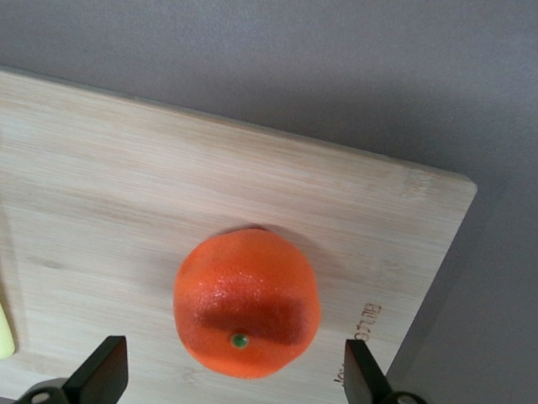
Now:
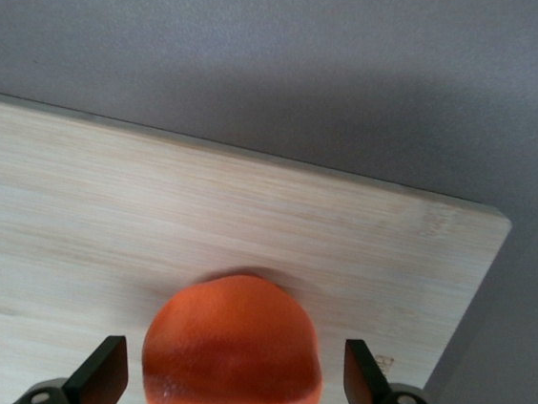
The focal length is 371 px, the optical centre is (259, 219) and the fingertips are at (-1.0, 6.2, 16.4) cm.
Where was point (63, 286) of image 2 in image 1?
[102, 241]
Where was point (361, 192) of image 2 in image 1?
[353, 160]
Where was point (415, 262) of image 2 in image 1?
[398, 220]
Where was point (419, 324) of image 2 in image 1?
[402, 275]
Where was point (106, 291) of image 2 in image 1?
[138, 246]
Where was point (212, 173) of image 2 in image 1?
[231, 143]
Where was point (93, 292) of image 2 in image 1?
[128, 247]
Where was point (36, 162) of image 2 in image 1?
[85, 134]
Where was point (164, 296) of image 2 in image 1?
[188, 250]
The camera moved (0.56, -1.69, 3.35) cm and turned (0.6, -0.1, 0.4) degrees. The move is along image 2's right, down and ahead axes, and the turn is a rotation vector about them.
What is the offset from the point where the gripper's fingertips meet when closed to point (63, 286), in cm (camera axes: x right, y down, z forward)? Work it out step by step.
Match in image 1: (102, 241)
Lens distortion: small
Without the rotation = (102, 241) rotated by (-0.6, 0.1, -0.4) degrees = (103, 246)
Shift in x = 103 − 63 = 40 px
Pixels from centre = 103 − 259 = -156 px
Depth = (focal length × move right − pixels from centre × move ahead) / shift = (371 × 0.56 − (-156) × 3.35) / 40 = (207.76 − (-522.6)) / 40 = 730.36 / 40 = 18.3 cm
Right of the camera = (x − centre x) × depth / focal length = (63 − 259) × 18.3 / 371 = -9.7 cm
Down from the camera = (y − centre y) × depth / focal length = (286 − 219) × 18.3 / 371 = 3.3 cm
From the fingertips = (right, down, depth) − fingertips = (-9.7, 3.3, 18.3) − (-1.0, 6.2, 16.4) = (-8.7, -2.9, 1.9) cm
Between the fingers? no
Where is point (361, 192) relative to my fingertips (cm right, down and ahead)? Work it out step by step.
Match in image 1: (353, 160)
Lens distortion: small
Without the rotation = (353, 160) rotated by (-0.6, 0.1, -0.4) degrees = (353, 163)
Shift in y = 163 − 192 = -29 px
Pixels from centre = 163 − 219 = -56 px
Depth = (focal length × move down − pixels from centre × move ahead) / shift = (371 × (-1.69) − (-56) × 3.35) / (-29) = (-626.99 − (-187.6)) / (-29) = -439.39 / (-29) = 15.2 cm
Right of the camera = (x − centre x) × depth / focal length = (361 − 259) × 15.2 / 371 = 4.2 cm
Down from the camera = (y − centre y) × depth / focal length = (192 − 219) × 15.2 / 371 = -1.1 cm
From the fingertips = (right, down, depth) − fingertips = (4.2, -1.1, 15.2) − (-1.0, 6.2, 16.4) = (5.2, -7.3, -1.2) cm
Between the fingers? no
